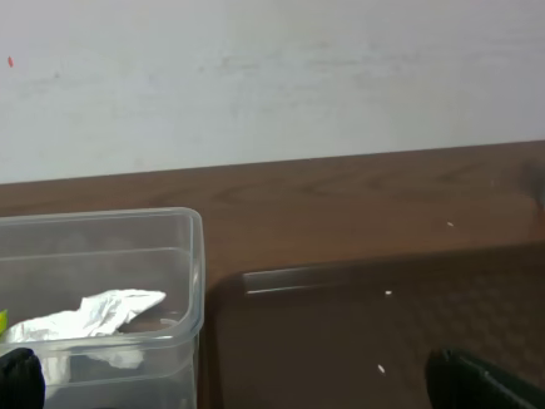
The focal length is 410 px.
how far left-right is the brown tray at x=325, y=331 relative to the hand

To line the gripper up with the brown tray at x=325, y=331, it needs to move 2.9 inches right.

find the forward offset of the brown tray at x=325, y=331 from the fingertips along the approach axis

Counting only the direction the gripper points, the brown tray at x=325, y=331 is ahead of the jaw tips by 7.2 inches.

